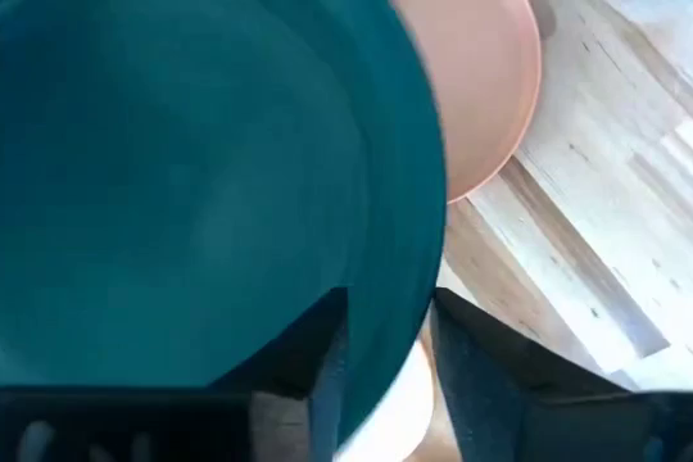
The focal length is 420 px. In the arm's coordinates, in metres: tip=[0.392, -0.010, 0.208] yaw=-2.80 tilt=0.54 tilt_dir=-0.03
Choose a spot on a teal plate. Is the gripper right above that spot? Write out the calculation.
Teal plate: at (195, 171)
Where the gripper would land: (405, 299)
Gap right in the image ≈ -0.078 m
Gap up in the image ≈ 0.035 m
Image right, in the arm's axes = (cos(yaw), sin(yaw)) = (cos(-2.80), sin(-2.80)) = (-0.942, -0.335)
Image up, in the arm's axes = (-sin(yaw), cos(yaw)) = (0.335, -0.942)
Move = gap right * image right + gap up * image up = -0.078 * (-0.942, -0.335) + 0.035 * (0.335, -0.942) = (0.085, -0.007) m
Goal = tip + move = (0.392, -0.010) + (0.085, -0.007) = (0.477, -0.017) m
Length of the move = sqrt(0.085^2 + (-0.007)^2) = 0.085 m
Lined up (within 0.02 m)? 0.085 >= 0.02, so no
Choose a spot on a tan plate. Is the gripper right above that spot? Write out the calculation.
Tan plate: at (475, 34)
Where the gripper would land: (405, 299)
Gap right in the image ≈ -0.035 m (measured in the arm's xy plane; from this camera angle, the point appears right of the landing spot)
Gap up in the image ≈ 0.126 m
Image right, in the arm's axes = (cos(yaw), sin(yaw)) = (cos(-2.80), sin(-2.80)) = (-0.942, -0.335)
Image up, in the arm's axes = (-sin(yaw), cos(yaw)) = (0.335, -0.942)
Move = gap right * image right + gap up * image up = -0.035 * (-0.942, -0.335) + 0.126 * (0.335, -0.942) = (0.075, -0.107) m
Goal = tip + move = (0.392, -0.010) + (0.075, -0.107) = (0.467, -0.117) m
Length of the move = sqrt(0.075^2 + (-0.107)^2) = 0.131 m
Lined up (within 0.02 m)? 0.131 >= 0.02, so no
